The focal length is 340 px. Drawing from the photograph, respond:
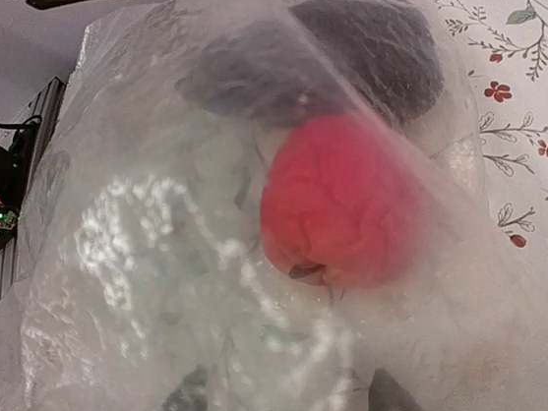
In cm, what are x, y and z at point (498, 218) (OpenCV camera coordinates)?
(10.3, 0.5, 13.0)

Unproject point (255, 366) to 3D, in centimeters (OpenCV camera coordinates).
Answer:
(-0.9, 7.4, 14.3)

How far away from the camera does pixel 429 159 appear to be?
0.513 ft

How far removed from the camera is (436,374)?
0.374 ft

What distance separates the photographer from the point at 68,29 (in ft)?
1.349

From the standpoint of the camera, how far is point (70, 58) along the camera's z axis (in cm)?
45.3

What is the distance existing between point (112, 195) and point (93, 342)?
0.346 ft

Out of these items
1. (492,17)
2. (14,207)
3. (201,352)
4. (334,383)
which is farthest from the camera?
(14,207)

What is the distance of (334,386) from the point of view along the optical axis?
128mm

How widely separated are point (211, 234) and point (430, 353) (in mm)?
127

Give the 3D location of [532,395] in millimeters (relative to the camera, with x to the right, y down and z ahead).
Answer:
(105, 77, 92)

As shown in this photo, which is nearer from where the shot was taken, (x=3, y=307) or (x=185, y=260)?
(x=185, y=260)

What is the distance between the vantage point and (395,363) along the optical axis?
123 millimetres

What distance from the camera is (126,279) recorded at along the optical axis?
0.621ft

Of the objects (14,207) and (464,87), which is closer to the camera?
(464,87)

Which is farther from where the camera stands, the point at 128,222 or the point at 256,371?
the point at 128,222

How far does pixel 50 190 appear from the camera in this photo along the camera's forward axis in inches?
11.21

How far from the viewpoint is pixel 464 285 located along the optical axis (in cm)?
12.5

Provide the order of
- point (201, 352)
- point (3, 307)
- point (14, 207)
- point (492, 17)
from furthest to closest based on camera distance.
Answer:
1. point (14, 207)
2. point (3, 307)
3. point (492, 17)
4. point (201, 352)

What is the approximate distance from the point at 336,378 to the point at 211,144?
15.9 cm

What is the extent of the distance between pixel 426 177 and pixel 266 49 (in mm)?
165

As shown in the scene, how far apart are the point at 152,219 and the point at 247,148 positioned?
0.243 feet

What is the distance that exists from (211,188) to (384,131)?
0.105 meters
